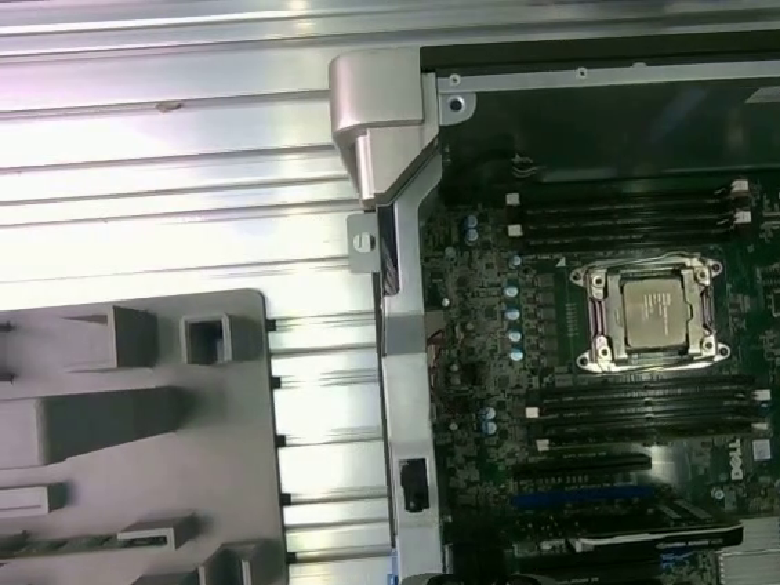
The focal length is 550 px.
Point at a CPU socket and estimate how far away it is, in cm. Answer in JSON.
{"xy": [652, 311], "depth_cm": 35.4}
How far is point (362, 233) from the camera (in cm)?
22.3
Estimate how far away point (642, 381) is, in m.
0.36
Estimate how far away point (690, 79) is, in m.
0.22
